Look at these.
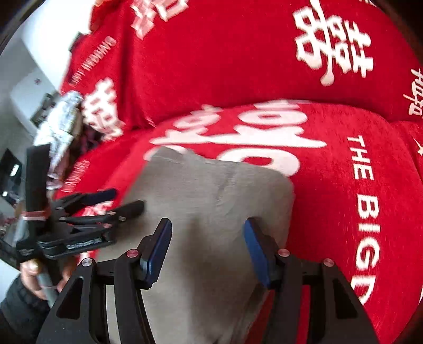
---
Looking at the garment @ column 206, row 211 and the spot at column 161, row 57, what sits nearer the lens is the garment @ column 206, row 211.
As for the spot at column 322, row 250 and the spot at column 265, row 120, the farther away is the spot at column 265, row 120.
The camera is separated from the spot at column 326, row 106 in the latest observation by 259 mm.
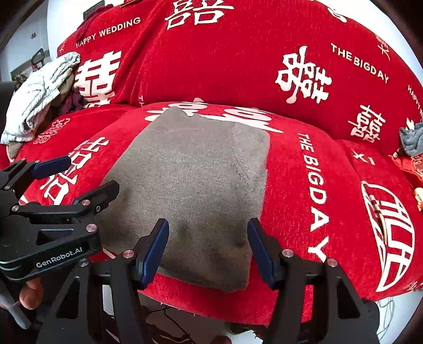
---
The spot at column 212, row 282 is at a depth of 123 mm.
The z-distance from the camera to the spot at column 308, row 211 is 201 mm.
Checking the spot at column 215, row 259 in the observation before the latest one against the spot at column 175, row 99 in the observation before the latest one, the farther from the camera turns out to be the spot at column 175, row 99 in the observation before the latest one.
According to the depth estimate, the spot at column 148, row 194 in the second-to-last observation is 209 mm from the camera.
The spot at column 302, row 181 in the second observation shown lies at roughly 239 mm from the camera.
